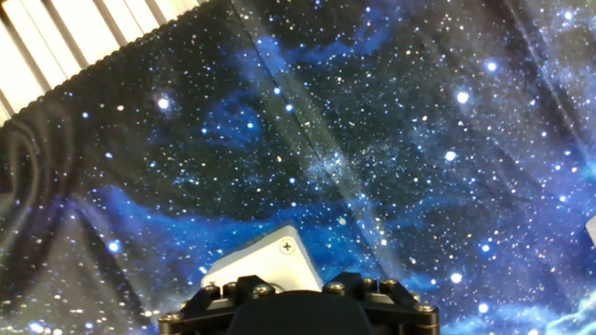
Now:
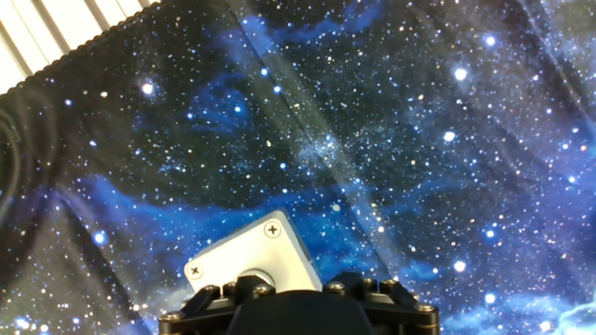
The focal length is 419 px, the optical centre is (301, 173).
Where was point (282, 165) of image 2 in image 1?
[292, 179]
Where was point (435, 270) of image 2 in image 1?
[433, 281]
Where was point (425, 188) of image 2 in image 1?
[426, 204]
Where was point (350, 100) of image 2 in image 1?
[358, 120]
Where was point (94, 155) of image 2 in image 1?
[110, 167]
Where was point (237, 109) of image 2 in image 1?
[250, 125]
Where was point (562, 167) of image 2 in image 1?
[554, 187]
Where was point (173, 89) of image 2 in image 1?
[188, 105]
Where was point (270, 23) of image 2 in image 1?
[283, 44]
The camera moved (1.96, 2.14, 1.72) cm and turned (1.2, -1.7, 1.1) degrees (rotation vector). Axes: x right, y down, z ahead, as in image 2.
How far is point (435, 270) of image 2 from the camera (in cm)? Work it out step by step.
In image 1: (433, 281)
Lens distortion: small
With the camera's turn undone = (433, 281) rotated by (-1.2, 1.7, -1.1) degrees = (450, 289)
Shift in y = 289 − 270 = 19 px
Pixels from centre = 289 − 173 = 116 px
Depth = (focal length × move down − pixels from centre × move ahead) ÷ shift = (419 × 2.14 − 116 × 1.72) ÷ 19 = (896.66 − 199.52) ÷ 19 = 697.14 ÷ 19 = 36.7 cm
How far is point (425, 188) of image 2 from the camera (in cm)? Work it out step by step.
In image 1: (426, 204)
Lens distortion: small
With the camera's turn undone = (426, 204) rotated by (-1.2, 1.7, -1.1) degrees = (441, 211)
Shift in y = 211 − 188 = 23 px
Pixels from centre = 211 − 173 = 38 px
Depth = (focal length × move down − pixels from centre × move ahead) ÷ shift = (419 × 2.14 − 38 × 1.72) ÷ 23 = (896.66 − 65.36) ÷ 23 = 831.3 ÷ 23 = 36.1 cm
